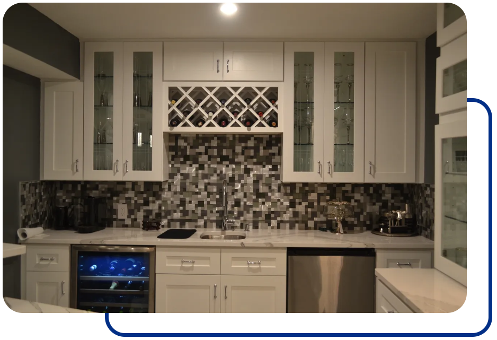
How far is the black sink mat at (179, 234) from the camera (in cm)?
280.9
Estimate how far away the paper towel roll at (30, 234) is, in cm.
261.7
